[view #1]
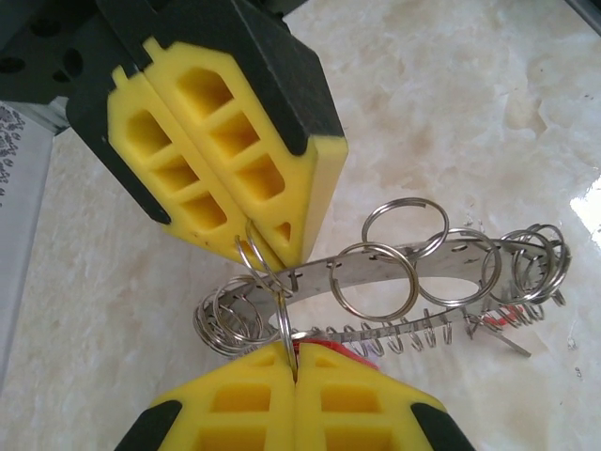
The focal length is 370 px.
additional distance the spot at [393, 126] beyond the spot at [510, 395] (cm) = 11.6
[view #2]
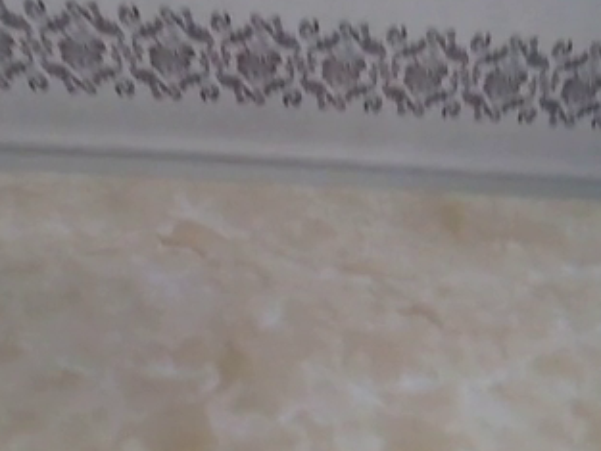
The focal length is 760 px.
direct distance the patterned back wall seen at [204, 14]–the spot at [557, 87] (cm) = 26.6
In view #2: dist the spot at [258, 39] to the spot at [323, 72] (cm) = 5.4
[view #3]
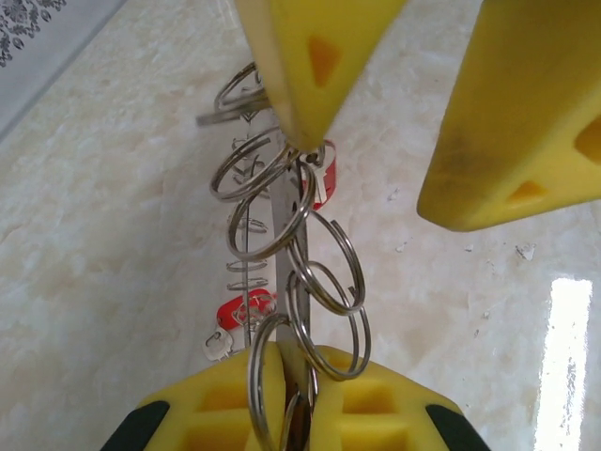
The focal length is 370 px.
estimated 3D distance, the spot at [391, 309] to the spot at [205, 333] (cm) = 15.3
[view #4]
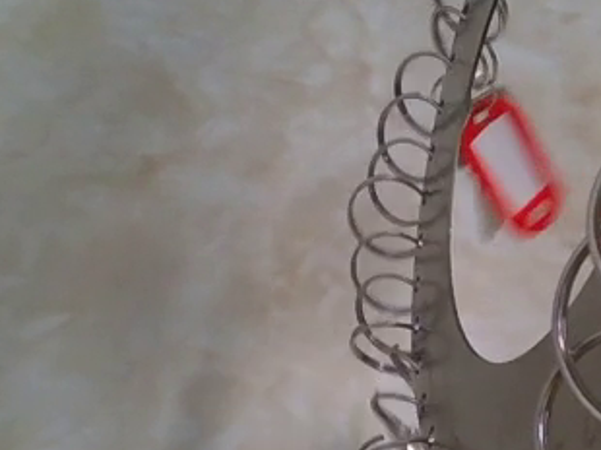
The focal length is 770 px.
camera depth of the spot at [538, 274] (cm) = 30.0
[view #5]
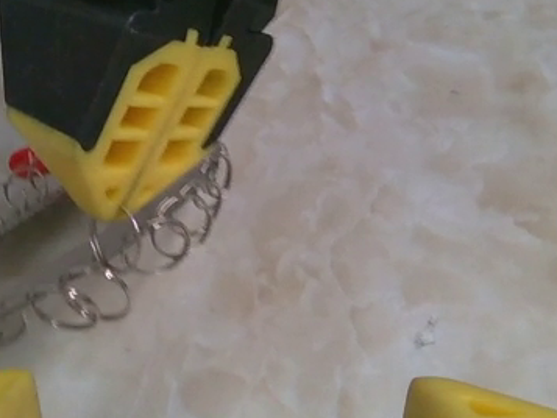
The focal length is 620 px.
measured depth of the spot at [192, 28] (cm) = 14.4
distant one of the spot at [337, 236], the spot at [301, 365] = spot at [337, 236]
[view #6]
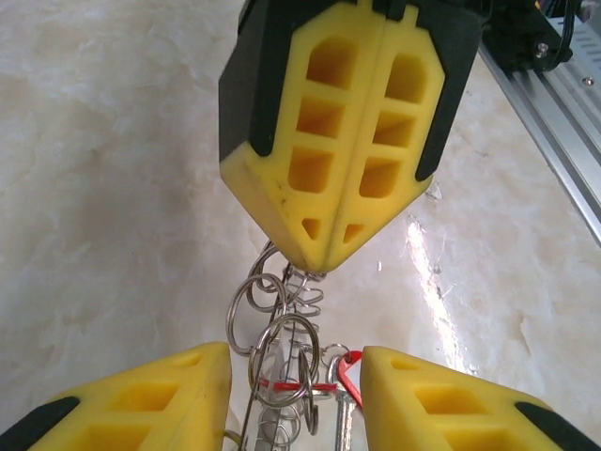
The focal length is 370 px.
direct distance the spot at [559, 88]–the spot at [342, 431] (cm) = 35.3
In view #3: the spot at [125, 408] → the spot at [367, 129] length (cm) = 33.0
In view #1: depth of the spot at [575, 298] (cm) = 22.8
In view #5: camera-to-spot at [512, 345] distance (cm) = 25.1
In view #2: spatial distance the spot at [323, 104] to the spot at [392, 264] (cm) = 13.0
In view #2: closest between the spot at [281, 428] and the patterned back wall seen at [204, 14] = spot at [281, 428]
